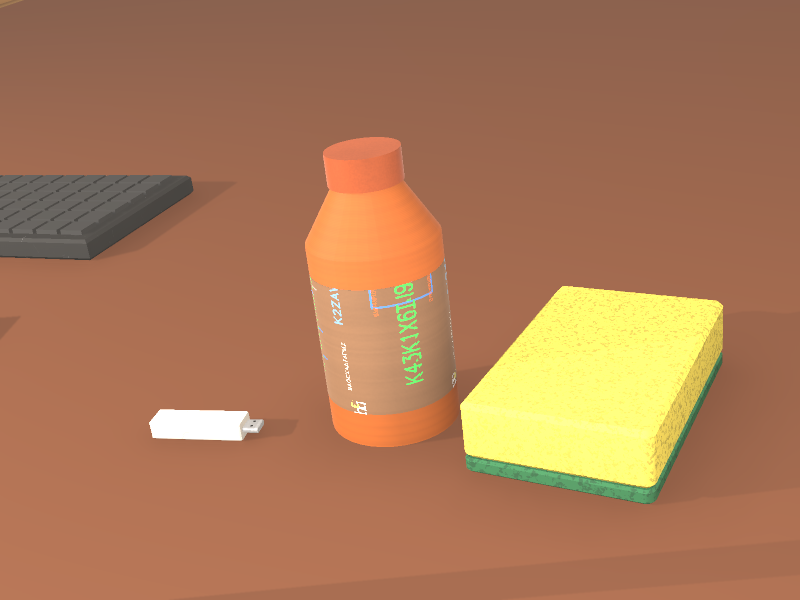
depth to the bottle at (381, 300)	40 cm
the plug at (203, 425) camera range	44 cm
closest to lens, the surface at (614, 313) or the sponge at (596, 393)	the sponge at (596, 393)
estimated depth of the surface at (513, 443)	38 cm
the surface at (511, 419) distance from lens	38 cm
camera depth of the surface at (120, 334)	55 cm
